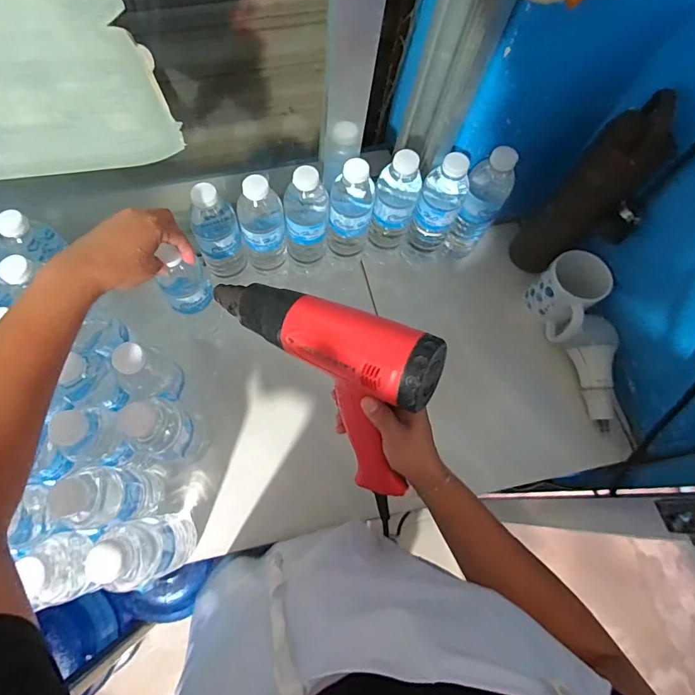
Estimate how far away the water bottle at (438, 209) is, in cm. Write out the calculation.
Opposite edges: (459, 151), (419, 254)
Actual size ~ 15.8 cm
Size in the image = sqrt((459 - 419)**2 + (254 - 151)**2) = 110 px
Focal length ~ 430 px
Distance = focal length * actual size / size in the image = 430 * 15.8 / 110 = 61.8 cm
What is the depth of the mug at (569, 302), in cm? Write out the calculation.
Opposite edges: (608, 267), (544, 332)
Actual size ~ 13.2 cm
Size in the image = sqrt((608 - 544)**2 + (332 - 267)**2) = 91 px
Distance = focal length * actual size / size in the image = 430 * 13.2 / 91 = 62.4 cm
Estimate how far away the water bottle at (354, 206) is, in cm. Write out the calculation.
Opposite edges: (354, 158), (349, 257)
Actual size ~ 14.0 cm
Size in the image = sqrt((354 - 349)**2 + (257 - 158)**2) = 99 px
Distance = focal length * actual size / size in the image = 430 * 14.0 / 99 = 60.8 cm
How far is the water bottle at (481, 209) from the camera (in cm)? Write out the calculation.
Opposite edges: (503, 145), (463, 257)
Actual size ~ 16.9 cm
Size in the image = sqrt((503 - 463)**2 + (257 - 145)**2) = 119 px
Distance = focal length * actual size / size in the image = 430 * 16.9 / 119 = 61.1 cm
